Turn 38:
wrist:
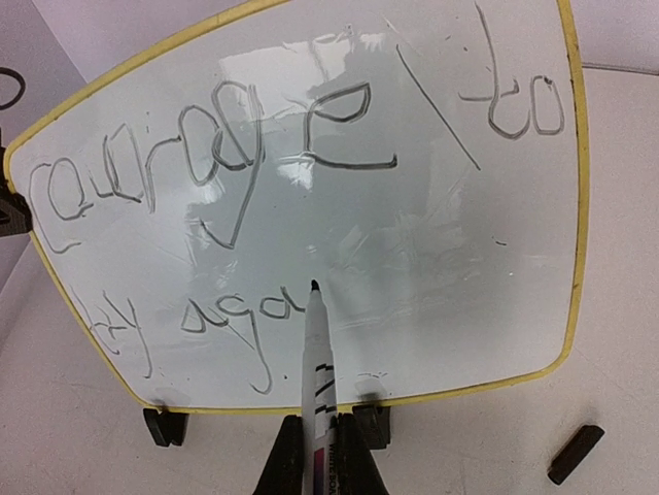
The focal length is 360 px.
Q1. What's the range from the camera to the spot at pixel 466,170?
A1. 5.1 inches.

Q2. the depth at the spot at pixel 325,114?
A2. 5.0 inches.

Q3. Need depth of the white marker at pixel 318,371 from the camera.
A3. 4.1 inches.

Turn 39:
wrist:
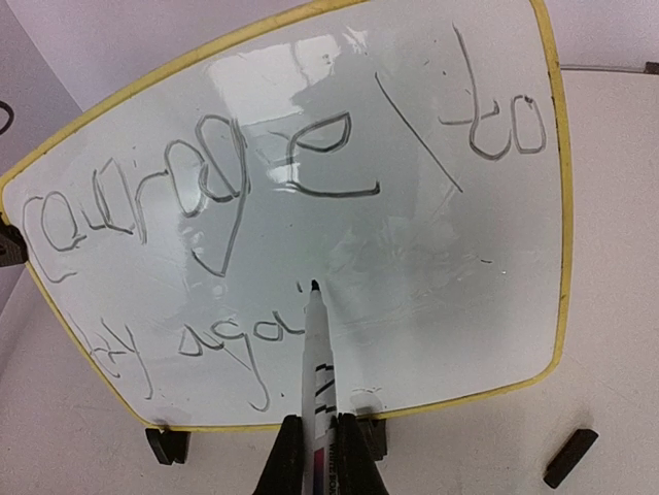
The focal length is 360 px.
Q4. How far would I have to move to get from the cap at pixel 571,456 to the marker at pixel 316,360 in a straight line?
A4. 7.2 inches.

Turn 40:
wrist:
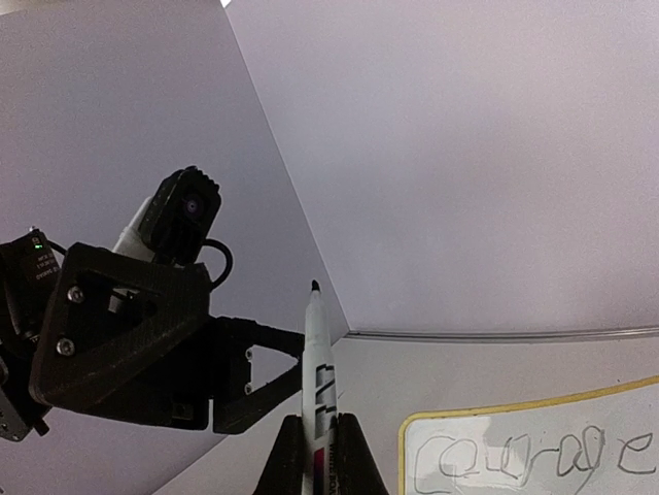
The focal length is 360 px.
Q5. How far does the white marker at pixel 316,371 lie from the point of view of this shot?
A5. 4.0 inches.

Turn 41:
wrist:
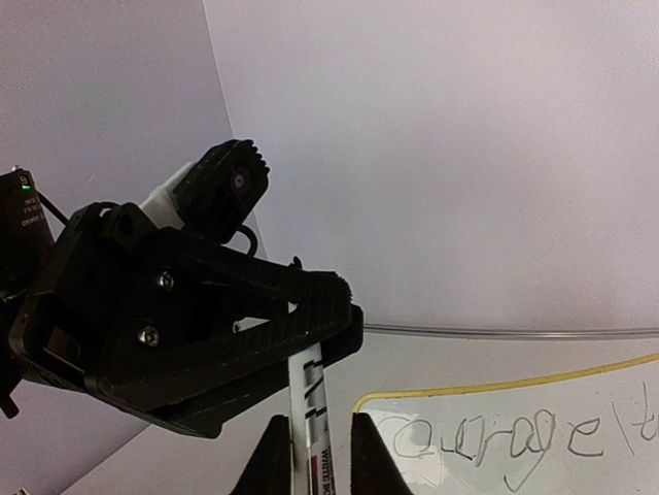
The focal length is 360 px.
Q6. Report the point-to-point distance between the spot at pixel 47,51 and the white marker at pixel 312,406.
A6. 27.9 inches.

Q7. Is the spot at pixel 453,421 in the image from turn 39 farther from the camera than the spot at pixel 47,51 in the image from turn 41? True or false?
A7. False.

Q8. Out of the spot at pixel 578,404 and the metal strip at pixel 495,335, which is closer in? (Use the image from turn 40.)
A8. The spot at pixel 578,404.

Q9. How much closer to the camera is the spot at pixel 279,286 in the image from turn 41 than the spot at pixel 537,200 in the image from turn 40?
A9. 15.9 inches.

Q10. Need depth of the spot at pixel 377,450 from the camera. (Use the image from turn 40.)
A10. 18.4 inches.

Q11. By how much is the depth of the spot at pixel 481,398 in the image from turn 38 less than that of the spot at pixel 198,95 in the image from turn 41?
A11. 21.5 inches.

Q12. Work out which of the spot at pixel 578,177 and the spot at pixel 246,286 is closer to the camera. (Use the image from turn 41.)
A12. The spot at pixel 246,286.

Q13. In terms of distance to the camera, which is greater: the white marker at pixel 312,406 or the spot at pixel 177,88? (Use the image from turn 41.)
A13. The spot at pixel 177,88.

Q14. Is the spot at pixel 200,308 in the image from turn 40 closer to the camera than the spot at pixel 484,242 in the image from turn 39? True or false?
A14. True.

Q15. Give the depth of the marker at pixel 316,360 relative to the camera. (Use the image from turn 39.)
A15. 4.2 inches.

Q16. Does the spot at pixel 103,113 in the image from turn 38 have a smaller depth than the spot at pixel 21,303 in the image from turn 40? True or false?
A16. True.

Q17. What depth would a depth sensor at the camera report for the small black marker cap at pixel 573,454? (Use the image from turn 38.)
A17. 5.8 inches.

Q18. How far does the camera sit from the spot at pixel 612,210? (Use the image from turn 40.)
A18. 16.9 inches.

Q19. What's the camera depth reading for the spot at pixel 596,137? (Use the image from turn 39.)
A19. 11.2 inches.

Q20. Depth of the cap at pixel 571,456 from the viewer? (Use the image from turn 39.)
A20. 6.0 inches.

